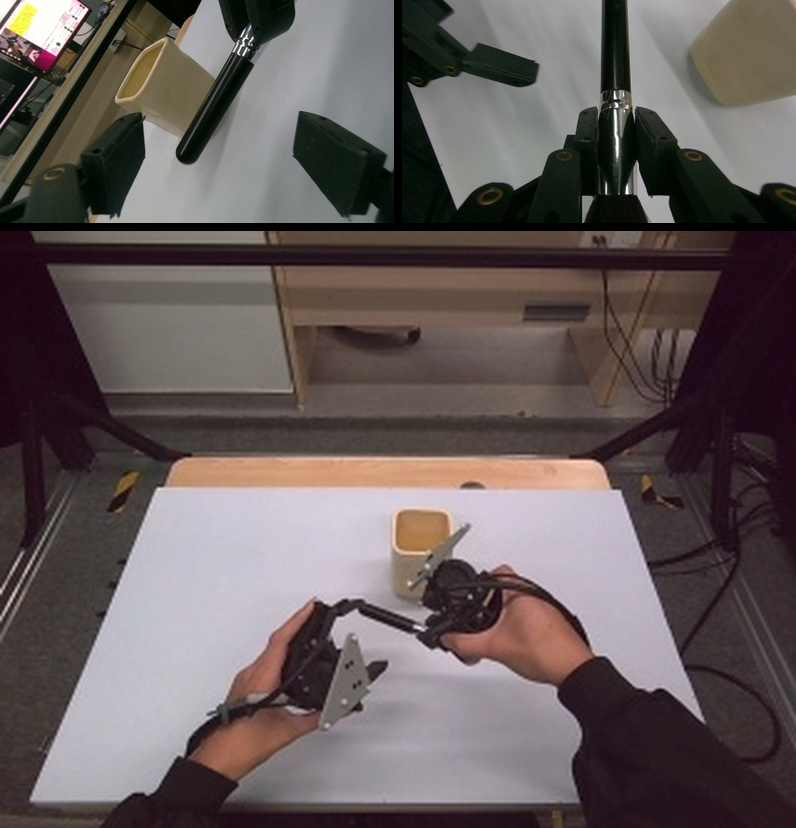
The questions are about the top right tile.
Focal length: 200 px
### i need the depth for the silver ferrule at (x=616, y=153)
about 78 millimeters

### Tell me how far into the scene pixel (x=712, y=77) sits, measured from the camera.
about 186 millimeters

### Quick one: depth of pixel (x=691, y=50)?
about 203 millimeters

### Depth reading at pixel (x=511, y=105)?
about 208 millimeters

### Is pixel (x=442, y=189) nearer than 500 millimeters to the camera or not? Write 1 for yes and 0 for no.
1

### the camera and pixel (x=762, y=146) less than 420 millimeters apart? Write 1 for yes and 0 for no.
1

### Pixel (x=552, y=57) or pixel (x=757, y=94): which one is farther away from the camera?
pixel (x=552, y=57)

